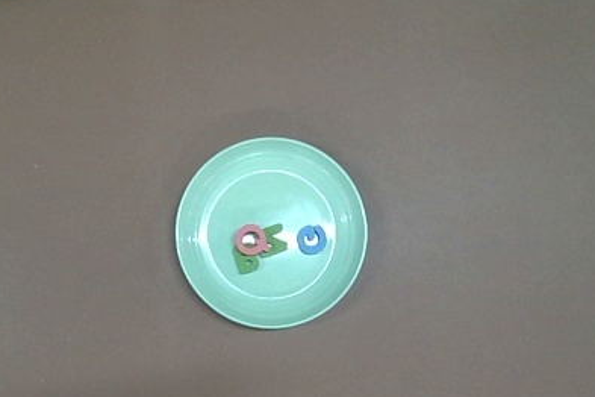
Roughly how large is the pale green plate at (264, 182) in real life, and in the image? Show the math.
Real span: about 19.8 cm
Edge pixels: (176, 233), (367, 233)
Span in pixels = 367 - 176 = 191 px
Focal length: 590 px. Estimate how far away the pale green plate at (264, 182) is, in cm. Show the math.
Distance from the camera = focal length * real span / span in pixels = 590 * 19.8 / 191 = 61.2 cm
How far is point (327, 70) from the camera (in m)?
0.63
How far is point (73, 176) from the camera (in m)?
0.63
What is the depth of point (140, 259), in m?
0.63
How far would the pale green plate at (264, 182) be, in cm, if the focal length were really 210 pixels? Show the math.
Distance from the camera = focal length * real span / span in pixels = 210 * 19.8 / 191 = 21.8 cm
